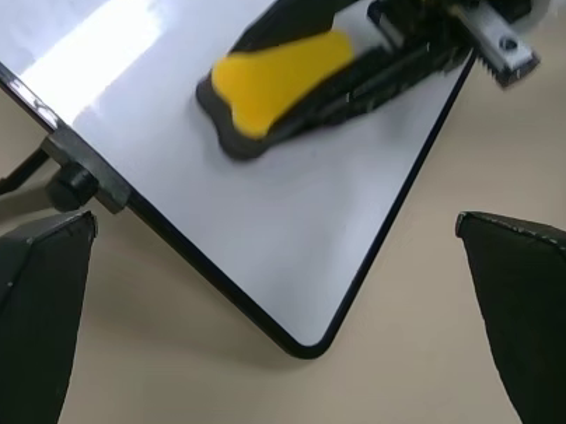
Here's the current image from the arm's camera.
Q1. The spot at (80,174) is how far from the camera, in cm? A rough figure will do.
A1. 17 cm.

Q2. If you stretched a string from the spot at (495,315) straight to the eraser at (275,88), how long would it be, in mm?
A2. 121 mm.

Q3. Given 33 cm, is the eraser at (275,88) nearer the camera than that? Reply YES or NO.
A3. YES.

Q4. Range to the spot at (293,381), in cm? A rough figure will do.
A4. 21 cm.

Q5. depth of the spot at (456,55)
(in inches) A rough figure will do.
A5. 8 in.

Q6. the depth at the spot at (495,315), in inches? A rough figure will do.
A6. 4 in.

